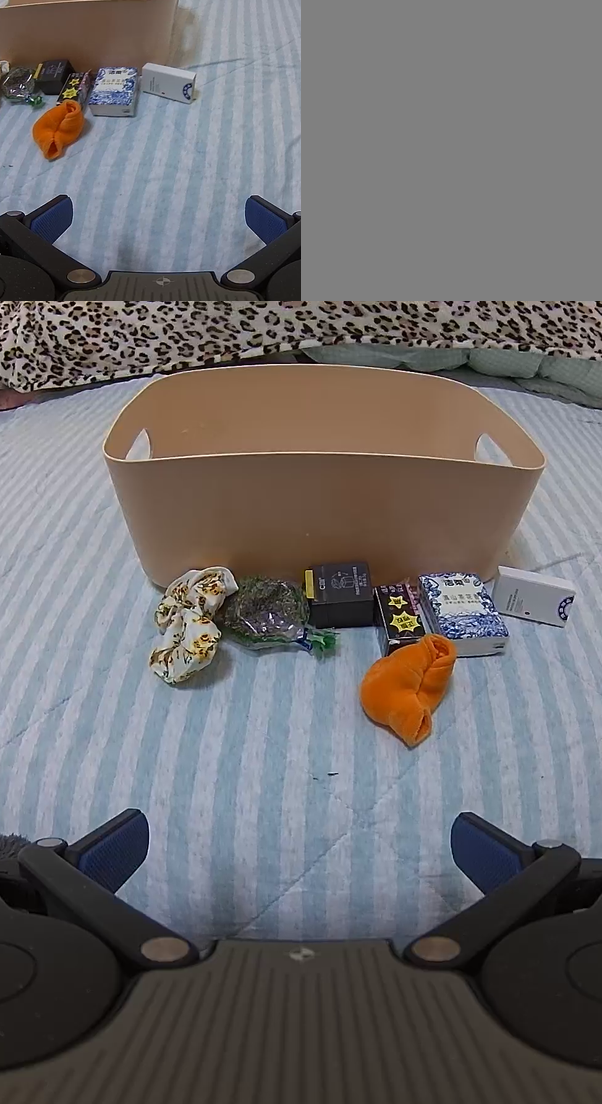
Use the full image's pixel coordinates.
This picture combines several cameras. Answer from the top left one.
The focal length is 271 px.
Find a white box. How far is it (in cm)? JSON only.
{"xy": [170, 82], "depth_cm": 28.5}
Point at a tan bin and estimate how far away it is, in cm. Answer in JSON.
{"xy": [77, 18], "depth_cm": 25.2}
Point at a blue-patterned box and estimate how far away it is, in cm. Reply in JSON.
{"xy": [115, 91], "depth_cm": 27.9}
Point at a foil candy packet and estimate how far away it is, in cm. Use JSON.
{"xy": [19, 87], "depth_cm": 29.2}
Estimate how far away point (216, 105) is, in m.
0.295
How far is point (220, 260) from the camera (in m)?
0.206
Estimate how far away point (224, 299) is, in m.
0.050
